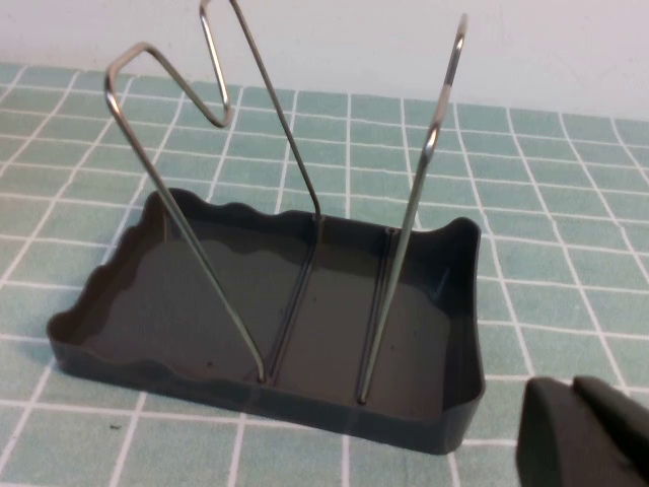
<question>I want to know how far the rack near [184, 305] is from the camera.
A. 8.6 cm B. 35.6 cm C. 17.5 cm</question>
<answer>B. 35.6 cm</answer>
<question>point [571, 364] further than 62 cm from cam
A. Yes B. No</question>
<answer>B. No</answer>
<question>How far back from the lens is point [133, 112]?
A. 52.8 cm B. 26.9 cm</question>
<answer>A. 52.8 cm</answer>
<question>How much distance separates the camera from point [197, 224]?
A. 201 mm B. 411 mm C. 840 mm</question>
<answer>B. 411 mm</answer>
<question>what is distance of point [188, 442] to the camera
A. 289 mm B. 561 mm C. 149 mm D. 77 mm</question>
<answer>A. 289 mm</answer>
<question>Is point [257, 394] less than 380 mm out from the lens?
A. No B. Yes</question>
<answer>B. Yes</answer>
